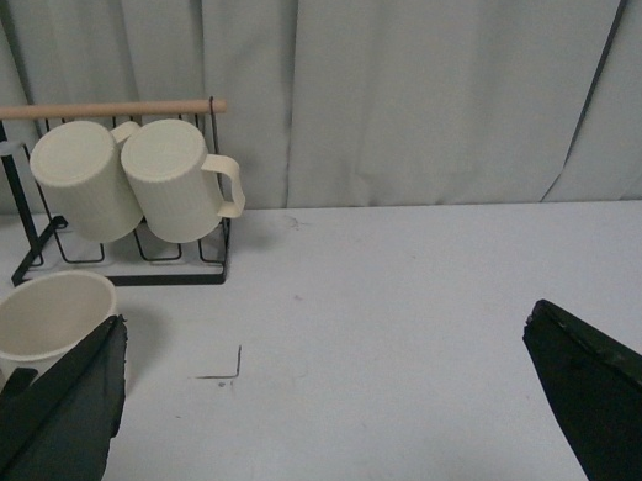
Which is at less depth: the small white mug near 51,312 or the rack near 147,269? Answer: The nearer one is the small white mug.
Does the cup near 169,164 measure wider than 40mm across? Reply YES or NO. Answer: YES
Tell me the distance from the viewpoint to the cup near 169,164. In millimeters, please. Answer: 418mm, roughly.
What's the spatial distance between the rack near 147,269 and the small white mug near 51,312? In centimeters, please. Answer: Close to 13.6cm.
